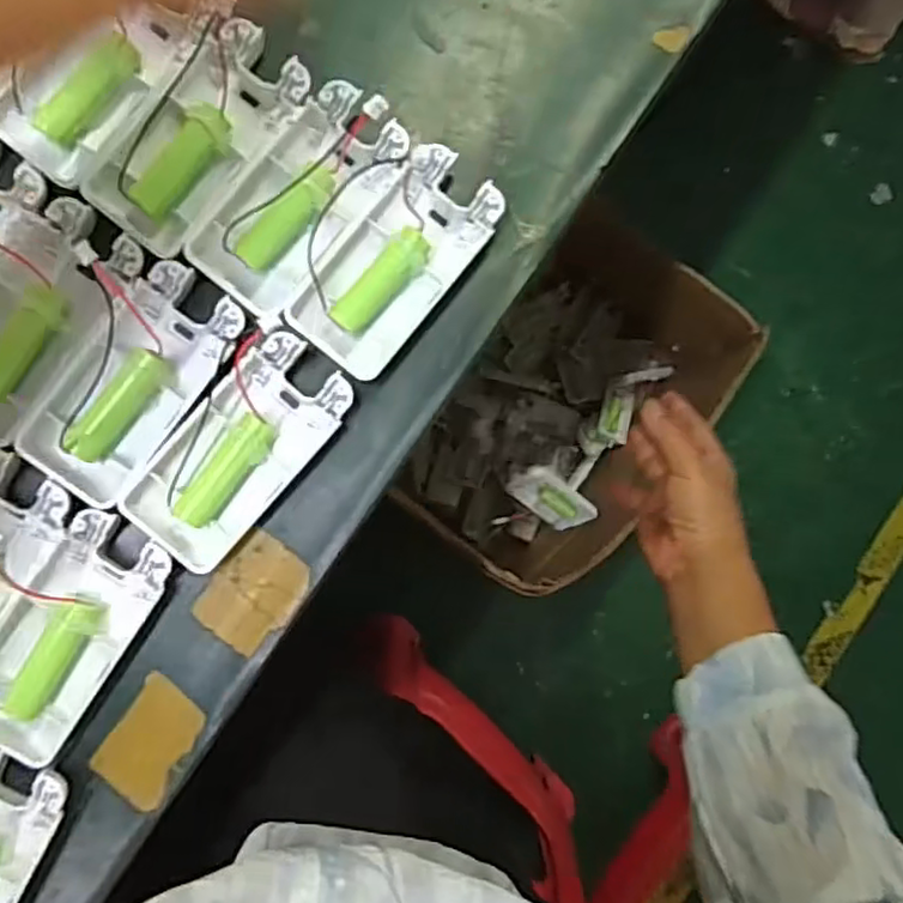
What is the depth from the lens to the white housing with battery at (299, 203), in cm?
31.2
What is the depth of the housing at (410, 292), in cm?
31.7
